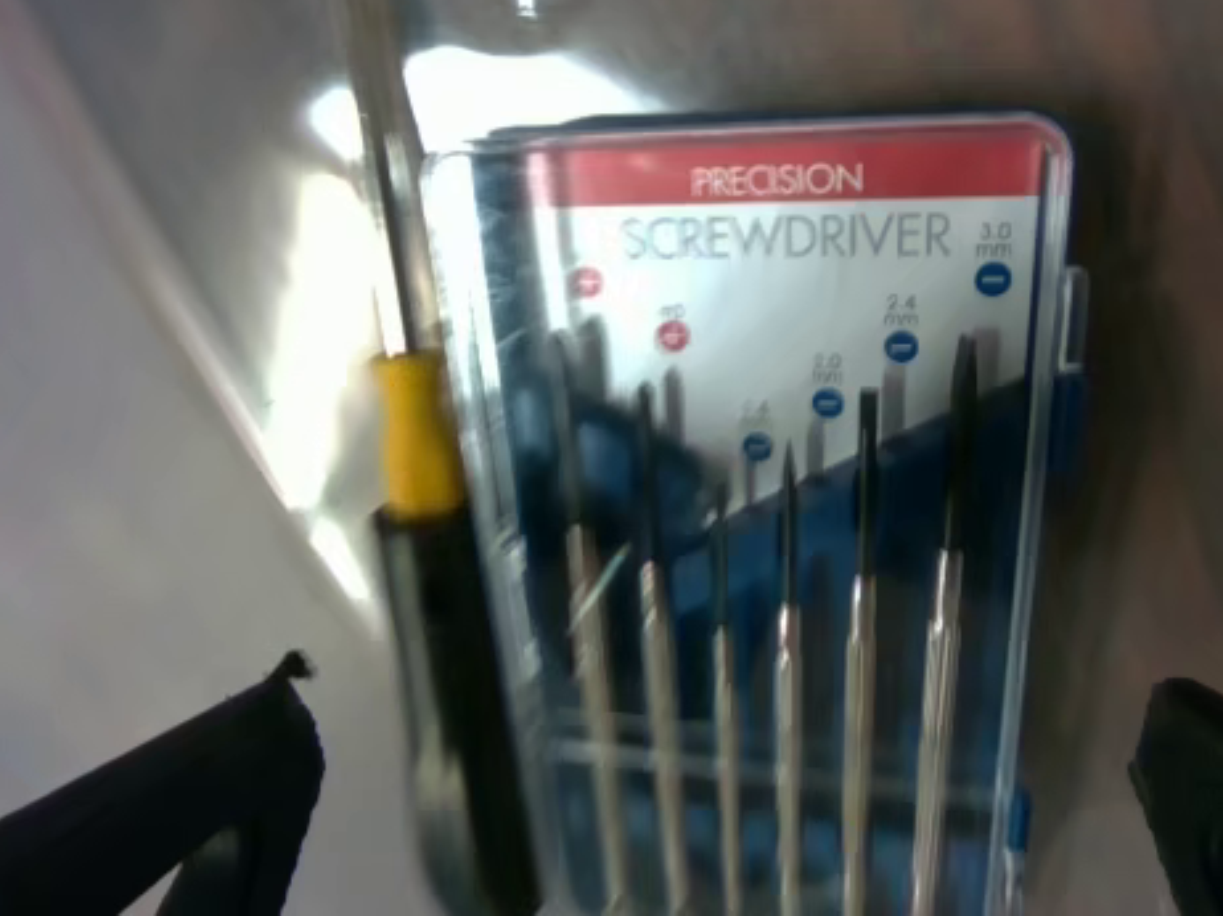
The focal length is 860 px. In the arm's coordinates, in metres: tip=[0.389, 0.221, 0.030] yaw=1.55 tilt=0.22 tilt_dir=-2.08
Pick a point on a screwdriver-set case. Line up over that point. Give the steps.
Screwdriver-set case: at (766, 303)
Spot straight below the gripper: (757, 622)
Gap right in the picture ≈ 0.000 m
Gap up in the picture ≈ 0.045 m
Picture right, in the arm's axes = (cos(yaw), sin(yaw)) = (cos(1.55), sin(1.55)) = (0.021, 1.000)
Picture up, in the arm's axes = (-sin(yaw), cos(yaw)) = (-1.000, 0.021)
Move = gap right × picture right + gap up × picture up = 0.000 × (0.021, 1.000) + 0.045 × (-1.000, 0.021) = (-0.045, 0.001) m
New position = tip + move = (0.389, 0.221) + (-0.045, 0.001) = (0.344, 0.222) m
Distance to move = √((-0.045)² + 0.001²) = 0.045 m
Lined up to begin with (within 0.02 m)? 0.045 ≥ 0.02, so no
